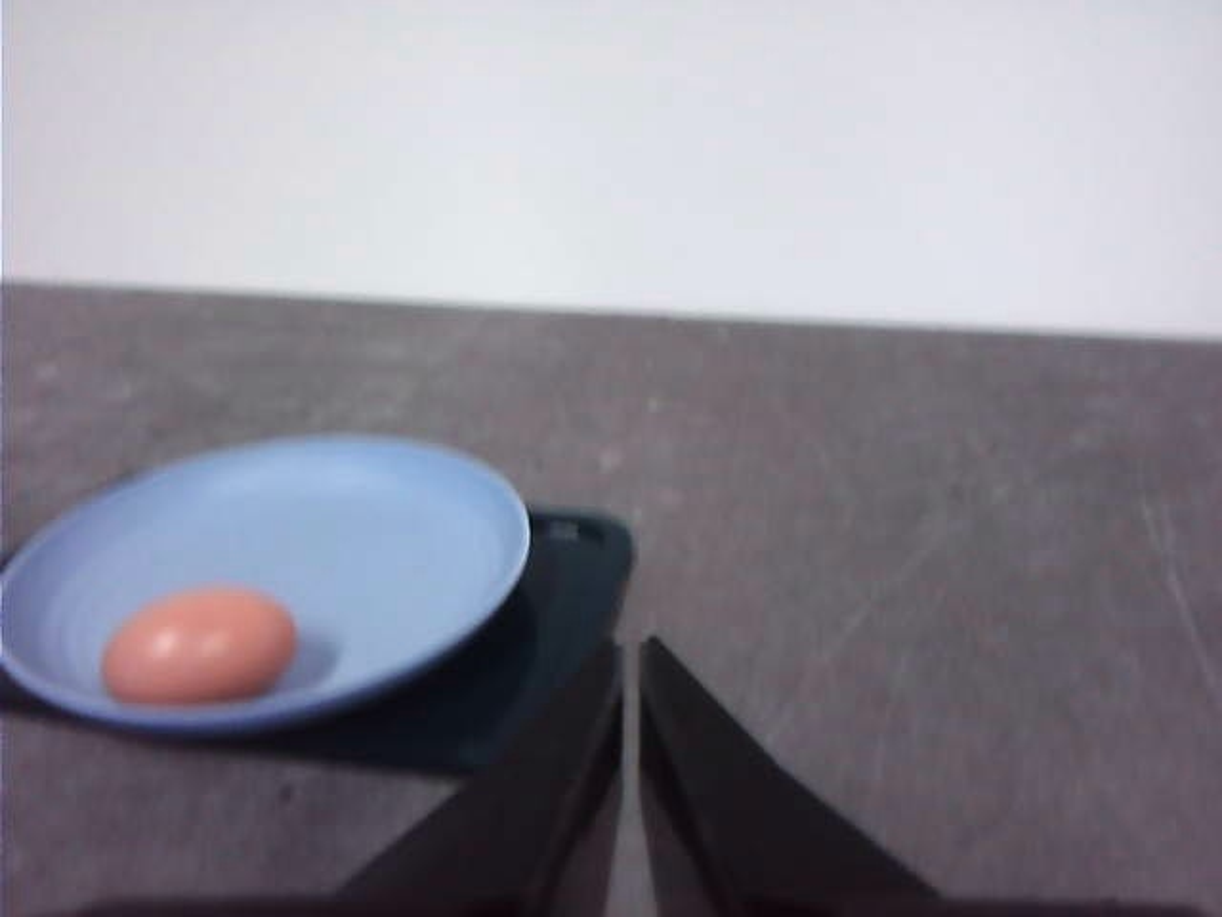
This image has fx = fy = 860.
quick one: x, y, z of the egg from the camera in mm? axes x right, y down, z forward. (-134, 61, 280)
